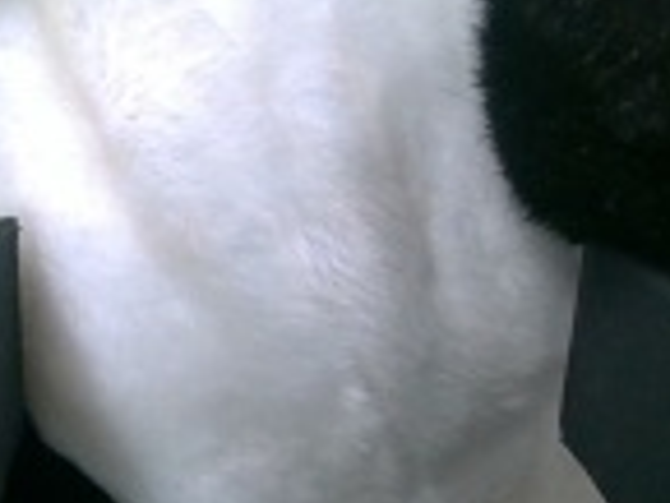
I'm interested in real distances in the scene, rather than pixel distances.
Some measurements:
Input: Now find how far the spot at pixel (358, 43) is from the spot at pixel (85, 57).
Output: 2.8 cm
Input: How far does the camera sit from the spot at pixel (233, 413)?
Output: 10.3 cm
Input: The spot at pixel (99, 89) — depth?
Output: 10.2 cm
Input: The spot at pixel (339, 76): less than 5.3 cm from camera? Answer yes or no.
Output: No
